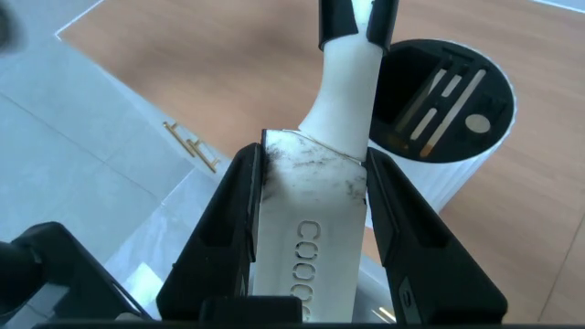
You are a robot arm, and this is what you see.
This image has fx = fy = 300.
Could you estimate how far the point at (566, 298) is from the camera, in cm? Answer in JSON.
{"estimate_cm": 35.1}
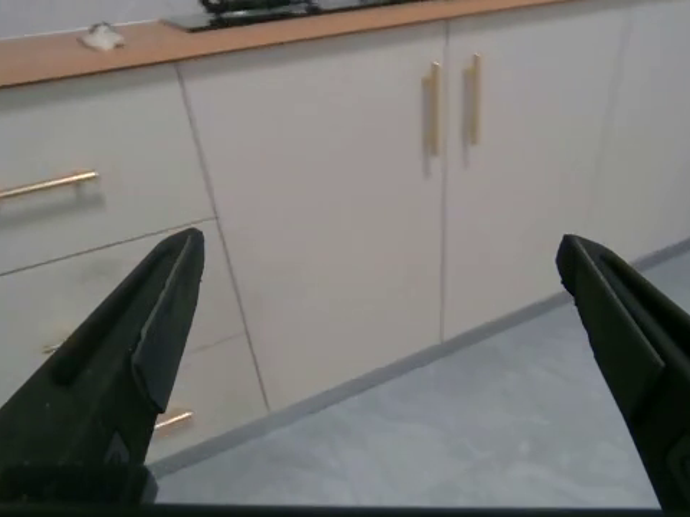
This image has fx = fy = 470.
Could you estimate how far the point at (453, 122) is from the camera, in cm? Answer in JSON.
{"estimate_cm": 78.7}
